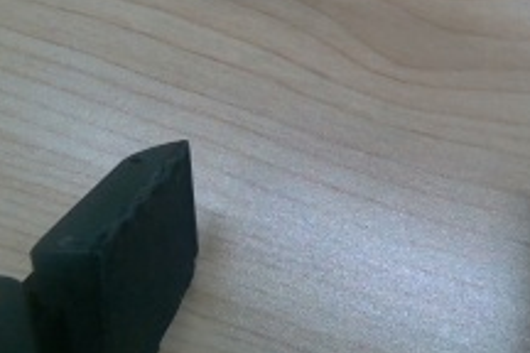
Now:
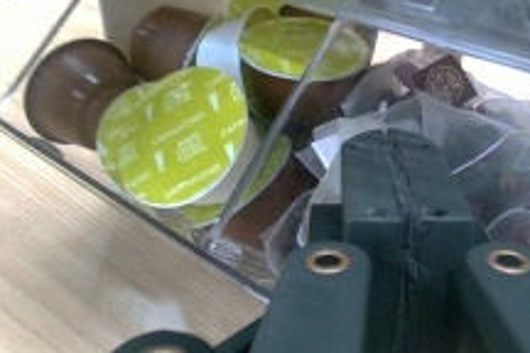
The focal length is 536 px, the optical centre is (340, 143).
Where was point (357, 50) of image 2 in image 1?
out of view
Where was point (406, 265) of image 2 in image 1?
moved
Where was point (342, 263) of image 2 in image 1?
on the gripper
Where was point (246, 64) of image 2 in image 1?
out of view
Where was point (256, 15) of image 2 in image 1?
out of view
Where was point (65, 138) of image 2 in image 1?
out of view
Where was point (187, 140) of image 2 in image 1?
out of view
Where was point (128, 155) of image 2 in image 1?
out of view
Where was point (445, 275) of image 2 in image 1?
on the gripper
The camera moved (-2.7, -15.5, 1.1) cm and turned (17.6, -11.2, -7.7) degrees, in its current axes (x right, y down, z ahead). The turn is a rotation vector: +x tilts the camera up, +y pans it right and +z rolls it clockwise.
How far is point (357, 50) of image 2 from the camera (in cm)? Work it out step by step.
Same point in image 1: out of view, so can't triangulate
Depth ≈ 21.6 cm
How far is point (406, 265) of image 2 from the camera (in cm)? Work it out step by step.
Same point in image 1: it moved, so can't triangulate
Depth ≈ 7.8 cm
